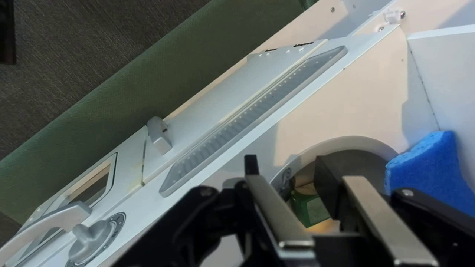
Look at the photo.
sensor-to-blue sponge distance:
21.4 centimetres
